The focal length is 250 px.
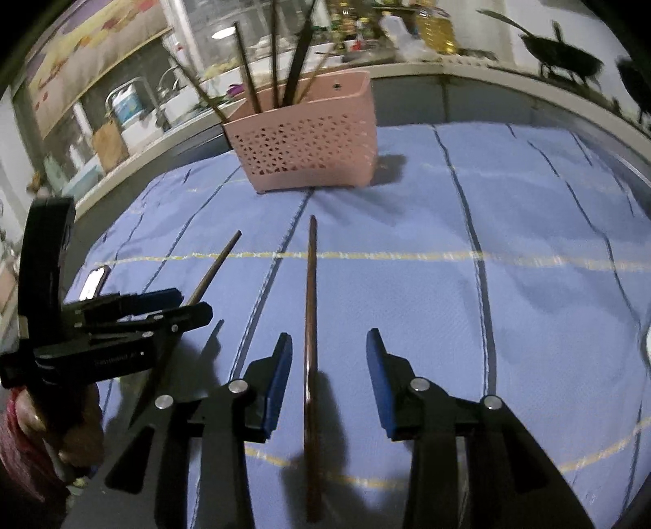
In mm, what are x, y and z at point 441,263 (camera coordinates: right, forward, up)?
(84, 172, 11)

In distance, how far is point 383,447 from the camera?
111 millimetres

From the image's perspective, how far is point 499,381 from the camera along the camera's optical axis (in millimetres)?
110

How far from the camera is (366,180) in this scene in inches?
9.90

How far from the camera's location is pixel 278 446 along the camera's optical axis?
12.4cm

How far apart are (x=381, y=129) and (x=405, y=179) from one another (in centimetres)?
20.9

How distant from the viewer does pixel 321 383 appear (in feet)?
0.47

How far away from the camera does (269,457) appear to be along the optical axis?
0.12m

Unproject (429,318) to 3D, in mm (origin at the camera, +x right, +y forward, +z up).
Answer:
(65, 150, -25)

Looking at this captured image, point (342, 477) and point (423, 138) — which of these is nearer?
point (342, 477)

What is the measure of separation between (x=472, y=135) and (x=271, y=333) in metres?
0.41

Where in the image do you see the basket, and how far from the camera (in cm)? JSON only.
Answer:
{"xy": [309, 150], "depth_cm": 23.5}

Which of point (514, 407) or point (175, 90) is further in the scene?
point (175, 90)

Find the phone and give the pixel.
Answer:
(95, 280)

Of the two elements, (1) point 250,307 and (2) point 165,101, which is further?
(2) point 165,101

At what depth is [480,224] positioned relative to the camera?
7.22 inches

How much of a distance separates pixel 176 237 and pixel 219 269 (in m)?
0.12

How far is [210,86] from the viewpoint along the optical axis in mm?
808

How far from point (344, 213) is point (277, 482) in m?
0.22
